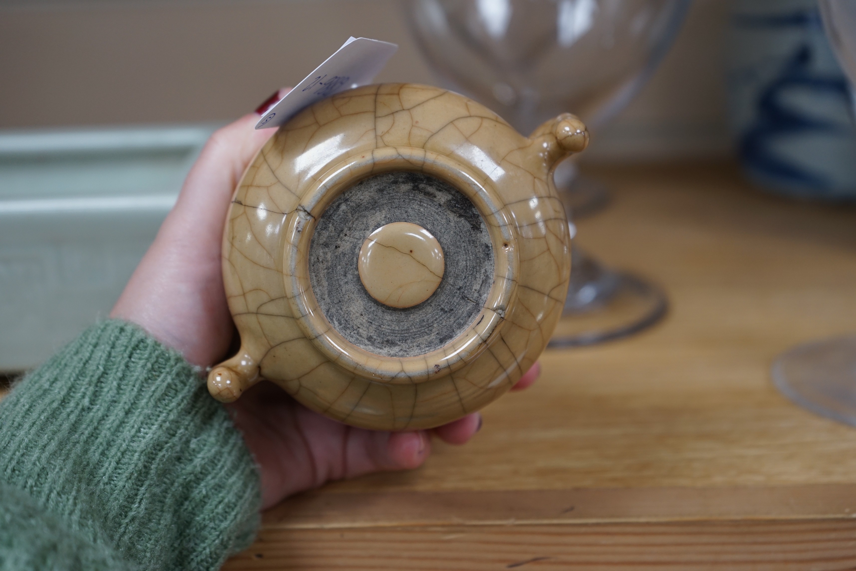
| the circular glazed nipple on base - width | 28 millimetres |
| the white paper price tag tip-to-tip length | 56 millimetres |
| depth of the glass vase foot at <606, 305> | 618 millimetres |
